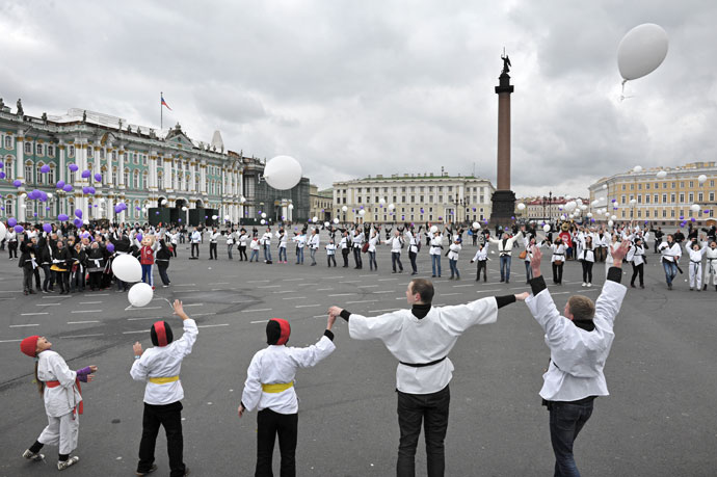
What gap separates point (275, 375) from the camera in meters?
3.55

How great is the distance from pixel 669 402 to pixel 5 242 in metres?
35.3

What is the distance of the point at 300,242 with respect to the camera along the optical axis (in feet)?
75.7

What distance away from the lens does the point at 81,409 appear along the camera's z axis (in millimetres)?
4312

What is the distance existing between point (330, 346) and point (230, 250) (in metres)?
24.1

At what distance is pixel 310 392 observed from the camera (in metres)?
5.85

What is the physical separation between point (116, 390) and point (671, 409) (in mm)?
6690

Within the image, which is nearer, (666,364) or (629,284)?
(666,364)

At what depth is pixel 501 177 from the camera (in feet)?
157

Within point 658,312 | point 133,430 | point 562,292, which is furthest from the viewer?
point 562,292

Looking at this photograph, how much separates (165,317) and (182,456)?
6.91 m

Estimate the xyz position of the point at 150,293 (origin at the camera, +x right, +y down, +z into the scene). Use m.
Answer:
(-2.73, 0.72, 6.07)

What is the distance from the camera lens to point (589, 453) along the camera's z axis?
4344 millimetres

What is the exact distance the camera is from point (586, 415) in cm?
340

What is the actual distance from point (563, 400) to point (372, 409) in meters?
2.50

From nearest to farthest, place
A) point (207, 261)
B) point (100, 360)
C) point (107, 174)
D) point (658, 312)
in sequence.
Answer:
point (100, 360) → point (658, 312) → point (207, 261) → point (107, 174)

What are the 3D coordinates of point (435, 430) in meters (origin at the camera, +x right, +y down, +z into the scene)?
(0.58, 1.45, 3.49)

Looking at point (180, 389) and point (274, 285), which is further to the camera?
point (274, 285)

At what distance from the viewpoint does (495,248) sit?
108 feet

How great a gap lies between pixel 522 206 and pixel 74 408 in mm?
36127

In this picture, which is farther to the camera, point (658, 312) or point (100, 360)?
point (658, 312)

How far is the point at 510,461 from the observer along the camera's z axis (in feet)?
13.7

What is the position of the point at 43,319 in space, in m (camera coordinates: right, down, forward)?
(-6.91, 1.78, 10.15)
